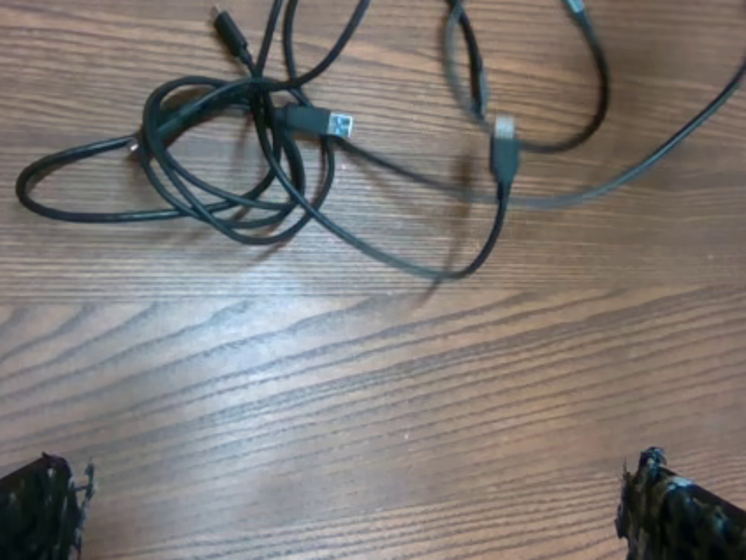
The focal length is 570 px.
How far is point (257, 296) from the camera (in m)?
0.316
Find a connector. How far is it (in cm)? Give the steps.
Location: (312, 120)
Endpoints: (278, 114), (352, 127)
Span in pixels = √((352 − 278)² + (127 − 114)²) = 75 px
True span ≈ 4.3 cm
Depth = focal length × true span ÷ span in pixels = 570 × 4.3 ÷ 75 = 32.7 cm
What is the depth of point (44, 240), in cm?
28.7
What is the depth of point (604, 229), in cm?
39.7
